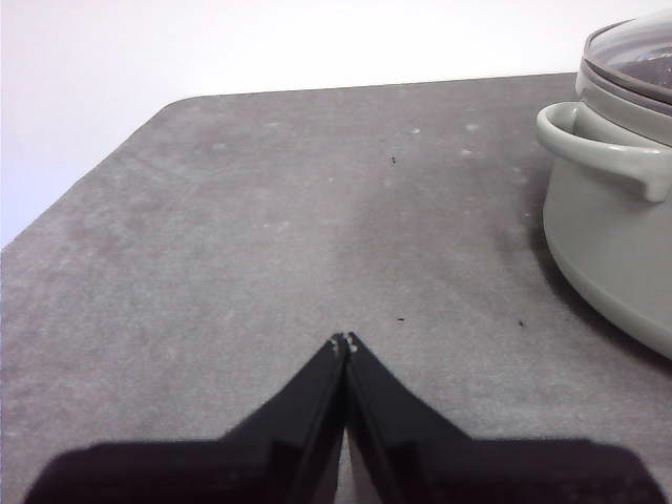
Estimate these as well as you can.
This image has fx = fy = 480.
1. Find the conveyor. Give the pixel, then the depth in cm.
No conveyor in view, so I can't say.
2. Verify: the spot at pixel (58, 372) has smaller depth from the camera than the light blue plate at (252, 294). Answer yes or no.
I don't see a light blue plate.
3. What's the as-the-crow-flies distance from the spot at pixel (133, 302) to the spot at pixel (448, 123)? Roughly is fine. Reply in plain English.
41 centimeters or so.
4. Where in the image do you see a grey tabletop, and how far from the camera (in cm)?
(264, 232), 41 centimeters
